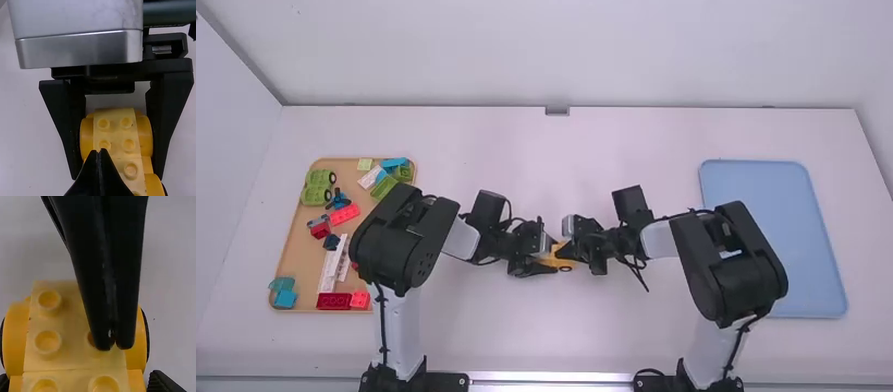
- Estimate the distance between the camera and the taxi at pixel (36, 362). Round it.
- It's 7 centimeters away.
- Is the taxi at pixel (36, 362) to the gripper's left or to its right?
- From what I can see, left.
